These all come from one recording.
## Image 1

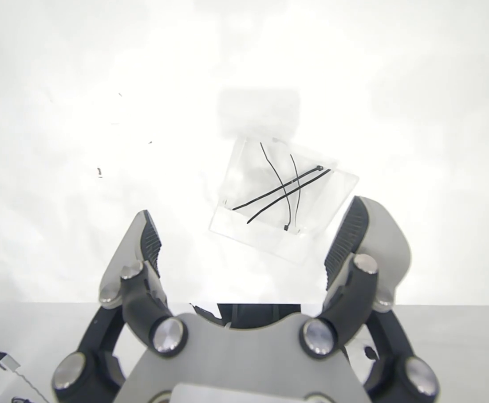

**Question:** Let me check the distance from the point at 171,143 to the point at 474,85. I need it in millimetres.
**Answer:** ~242 mm

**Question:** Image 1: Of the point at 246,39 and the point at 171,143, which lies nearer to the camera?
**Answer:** the point at 246,39

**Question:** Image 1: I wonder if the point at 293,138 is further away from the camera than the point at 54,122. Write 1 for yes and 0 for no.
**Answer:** 0

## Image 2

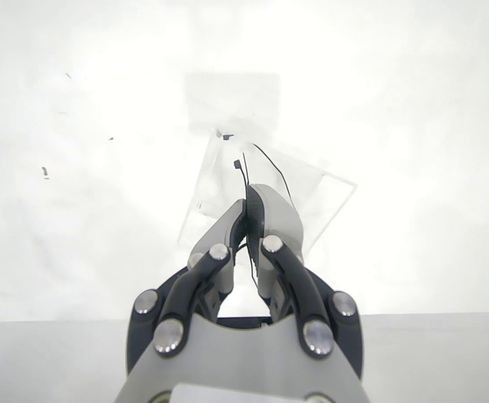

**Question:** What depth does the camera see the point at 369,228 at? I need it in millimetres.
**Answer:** ~181 mm

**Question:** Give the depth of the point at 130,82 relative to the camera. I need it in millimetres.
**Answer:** ~138 mm

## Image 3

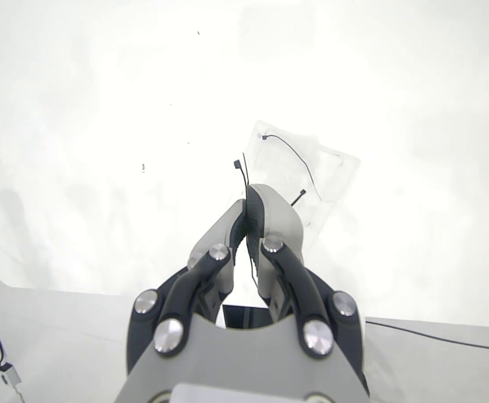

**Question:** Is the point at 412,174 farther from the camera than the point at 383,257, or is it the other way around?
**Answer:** the point at 383,257

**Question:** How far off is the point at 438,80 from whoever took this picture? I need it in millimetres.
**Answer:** ~159 mm

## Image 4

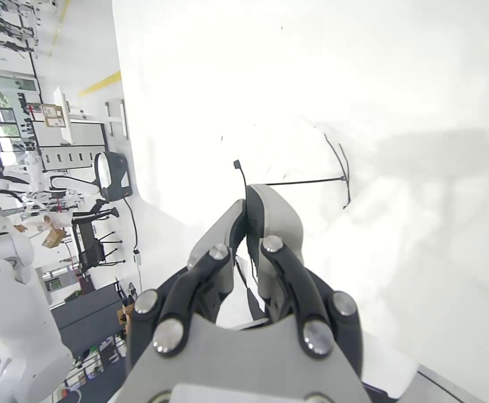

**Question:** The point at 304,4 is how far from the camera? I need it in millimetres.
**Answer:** ~198 mm

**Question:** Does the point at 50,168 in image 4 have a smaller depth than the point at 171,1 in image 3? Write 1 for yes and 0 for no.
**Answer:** 0

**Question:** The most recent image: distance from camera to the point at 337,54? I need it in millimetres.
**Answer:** ~188 mm

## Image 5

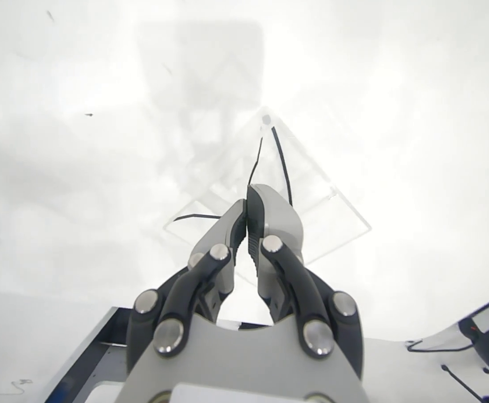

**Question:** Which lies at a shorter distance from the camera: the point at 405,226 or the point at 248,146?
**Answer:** the point at 248,146

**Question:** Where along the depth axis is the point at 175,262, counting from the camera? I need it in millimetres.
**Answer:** ~204 mm

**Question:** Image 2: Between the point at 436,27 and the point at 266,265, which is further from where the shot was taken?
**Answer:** the point at 436,27

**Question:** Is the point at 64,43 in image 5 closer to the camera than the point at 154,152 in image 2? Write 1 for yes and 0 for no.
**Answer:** 1

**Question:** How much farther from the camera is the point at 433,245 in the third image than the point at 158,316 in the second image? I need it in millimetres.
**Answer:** 126 mm

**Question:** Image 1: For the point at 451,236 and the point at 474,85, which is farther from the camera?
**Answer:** the point at 451,236

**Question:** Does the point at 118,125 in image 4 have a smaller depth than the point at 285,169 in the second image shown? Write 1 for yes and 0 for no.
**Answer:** 0

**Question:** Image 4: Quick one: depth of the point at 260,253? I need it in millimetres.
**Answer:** ~89 mm

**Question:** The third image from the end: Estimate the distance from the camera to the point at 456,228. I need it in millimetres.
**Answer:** ~187 mm

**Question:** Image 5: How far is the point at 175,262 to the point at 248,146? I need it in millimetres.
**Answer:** ~141 mm

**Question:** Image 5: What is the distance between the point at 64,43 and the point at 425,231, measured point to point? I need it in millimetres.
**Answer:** ~292 mm

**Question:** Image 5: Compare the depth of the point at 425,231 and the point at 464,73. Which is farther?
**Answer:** the point at 425,231

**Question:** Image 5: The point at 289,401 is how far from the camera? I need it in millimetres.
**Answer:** ~48 mm

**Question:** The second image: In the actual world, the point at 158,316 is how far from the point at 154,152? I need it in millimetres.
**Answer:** ~130 mm

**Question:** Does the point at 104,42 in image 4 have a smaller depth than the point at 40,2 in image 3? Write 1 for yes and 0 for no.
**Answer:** 0

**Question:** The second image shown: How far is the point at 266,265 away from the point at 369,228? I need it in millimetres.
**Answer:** ~141 mm

